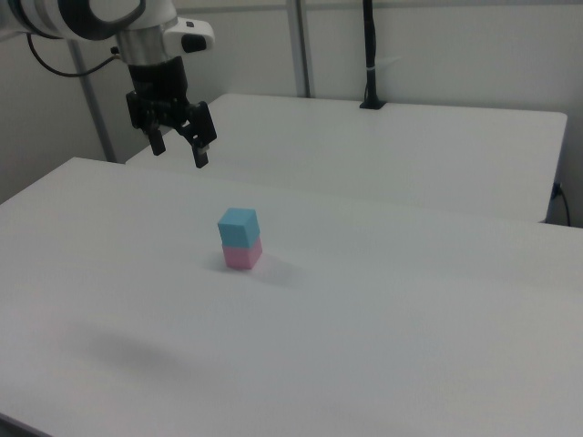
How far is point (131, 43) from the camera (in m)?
0.720
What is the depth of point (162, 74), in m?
0.754
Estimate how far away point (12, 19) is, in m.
0.670
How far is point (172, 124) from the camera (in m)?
0.808
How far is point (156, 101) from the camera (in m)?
0.775
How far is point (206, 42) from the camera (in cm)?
74.7
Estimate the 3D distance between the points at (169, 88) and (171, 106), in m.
0.033
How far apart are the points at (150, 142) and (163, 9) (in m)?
0.226
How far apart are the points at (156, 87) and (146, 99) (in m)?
0.026
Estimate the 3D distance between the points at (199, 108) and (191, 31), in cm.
10.4
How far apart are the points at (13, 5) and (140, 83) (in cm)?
17.6
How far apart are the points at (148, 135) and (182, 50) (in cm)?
17.8
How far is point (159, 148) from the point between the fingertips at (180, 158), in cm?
4.4
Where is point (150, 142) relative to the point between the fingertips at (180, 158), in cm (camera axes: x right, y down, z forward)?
-4.8, -2.6, 0.2
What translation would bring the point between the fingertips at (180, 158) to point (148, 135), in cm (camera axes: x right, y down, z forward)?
-5.0, -3.7, 0.0
